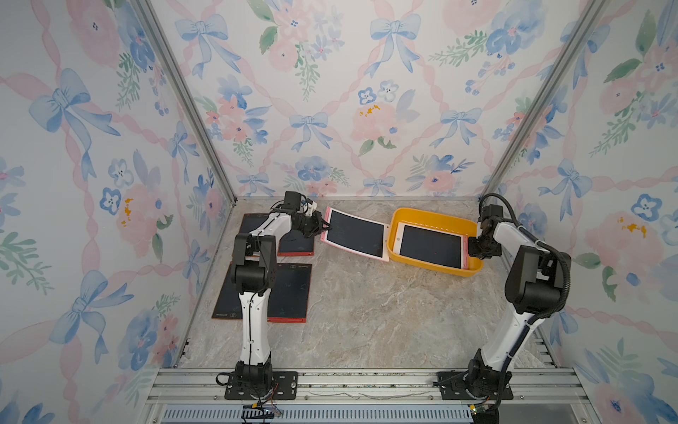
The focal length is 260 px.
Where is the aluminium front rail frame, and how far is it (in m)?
(324, 396), 0.742 m
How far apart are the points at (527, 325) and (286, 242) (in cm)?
82.1
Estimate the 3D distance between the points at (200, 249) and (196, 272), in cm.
8.4
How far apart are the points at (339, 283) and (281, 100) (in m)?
0.68
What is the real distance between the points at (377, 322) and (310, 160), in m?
0.69
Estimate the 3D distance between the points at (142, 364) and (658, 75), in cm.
142.6
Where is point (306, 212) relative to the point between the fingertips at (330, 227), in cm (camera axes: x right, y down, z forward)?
-8.4, -5.5, -8.4
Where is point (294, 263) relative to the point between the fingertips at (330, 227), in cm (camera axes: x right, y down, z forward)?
-13.8, 13.6, -2.0
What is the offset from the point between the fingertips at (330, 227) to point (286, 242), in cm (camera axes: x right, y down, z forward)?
-18.1, 6.1, 4.2
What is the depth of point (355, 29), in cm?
76.8
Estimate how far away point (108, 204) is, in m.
0.59
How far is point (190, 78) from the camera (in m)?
0.85
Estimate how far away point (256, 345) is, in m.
0.64
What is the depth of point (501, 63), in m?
0.83
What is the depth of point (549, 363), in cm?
82.0
